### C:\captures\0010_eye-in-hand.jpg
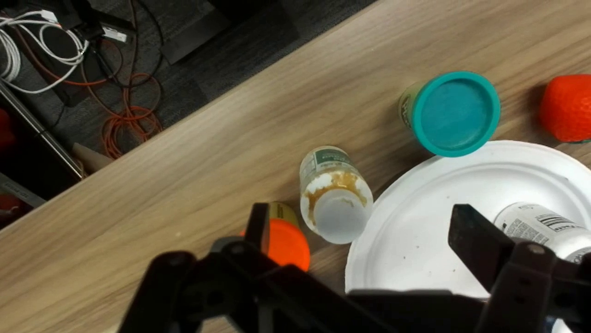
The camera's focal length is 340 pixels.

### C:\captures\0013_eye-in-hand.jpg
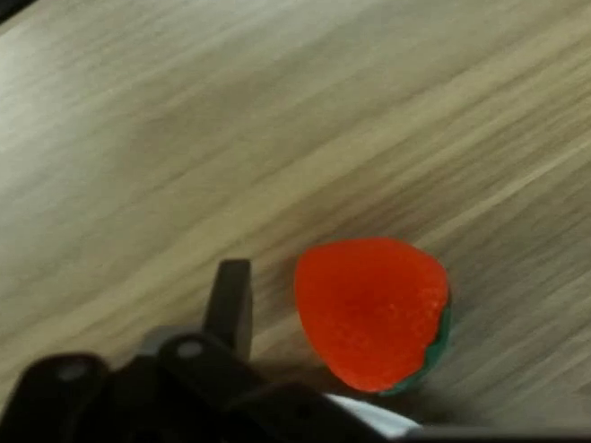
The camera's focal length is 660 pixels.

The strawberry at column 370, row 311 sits 179 mm from the camera.
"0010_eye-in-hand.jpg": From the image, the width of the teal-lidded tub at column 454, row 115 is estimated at 52 mm.
